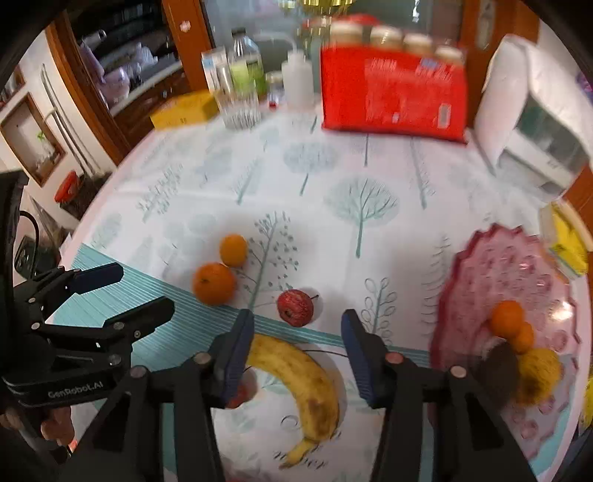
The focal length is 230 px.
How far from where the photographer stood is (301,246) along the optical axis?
257 millimetres

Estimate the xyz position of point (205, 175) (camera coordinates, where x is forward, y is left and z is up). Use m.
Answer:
(0.330, 0.149, 0.129)

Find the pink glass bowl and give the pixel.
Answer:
(519, 267)

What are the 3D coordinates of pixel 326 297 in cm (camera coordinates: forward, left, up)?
(22.8, -3.0, -4.4)

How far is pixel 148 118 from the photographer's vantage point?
0.99 meters

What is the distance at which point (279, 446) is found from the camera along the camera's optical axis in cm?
16.0

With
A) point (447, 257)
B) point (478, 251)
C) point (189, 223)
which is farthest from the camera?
point (189, 223)

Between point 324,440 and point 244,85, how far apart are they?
59.8 centimetres

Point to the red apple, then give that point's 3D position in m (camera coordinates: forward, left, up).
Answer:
(295, 308), at (0.196, 0.001, -0.047)

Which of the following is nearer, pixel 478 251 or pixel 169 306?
pixel 169 306

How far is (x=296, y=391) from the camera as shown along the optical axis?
0.16m

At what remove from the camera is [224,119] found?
0.38 metres

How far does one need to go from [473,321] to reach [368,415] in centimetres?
15.1

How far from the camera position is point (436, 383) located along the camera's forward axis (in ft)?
0.20

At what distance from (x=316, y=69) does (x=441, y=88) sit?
247mm

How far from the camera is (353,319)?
104mm

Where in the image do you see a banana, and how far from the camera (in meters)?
[301,382], 0.165 meters

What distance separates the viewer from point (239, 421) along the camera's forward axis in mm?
174

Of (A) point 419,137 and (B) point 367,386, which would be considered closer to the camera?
(B) point 367,386

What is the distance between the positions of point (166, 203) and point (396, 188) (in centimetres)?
34.9
